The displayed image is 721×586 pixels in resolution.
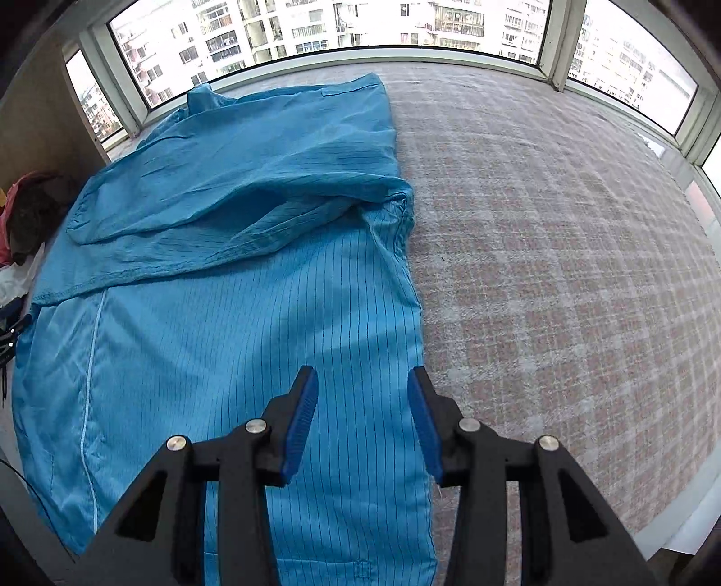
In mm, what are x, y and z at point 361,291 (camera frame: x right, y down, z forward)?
(0, -5, 166)

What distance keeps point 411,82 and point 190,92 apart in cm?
33.6

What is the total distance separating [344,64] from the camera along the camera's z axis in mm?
361

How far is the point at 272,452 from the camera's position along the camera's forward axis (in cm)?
6.9

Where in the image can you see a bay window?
(324, 27)

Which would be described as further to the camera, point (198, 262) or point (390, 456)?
point (198, 262)

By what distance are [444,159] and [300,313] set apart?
0.198m

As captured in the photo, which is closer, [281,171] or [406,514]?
[406,514]

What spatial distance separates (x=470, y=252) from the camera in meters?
0.190

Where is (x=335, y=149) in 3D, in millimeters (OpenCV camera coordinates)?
(-22, -125, 204)

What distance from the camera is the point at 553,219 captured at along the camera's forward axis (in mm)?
199

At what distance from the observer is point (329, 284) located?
166 millimetres

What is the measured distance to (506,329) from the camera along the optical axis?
165 mm

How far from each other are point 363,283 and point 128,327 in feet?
0.660

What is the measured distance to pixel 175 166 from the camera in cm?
24.8

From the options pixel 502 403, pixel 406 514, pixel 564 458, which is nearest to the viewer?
pixel 564 458

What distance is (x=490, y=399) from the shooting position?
0.487ft

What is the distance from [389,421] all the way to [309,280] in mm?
95
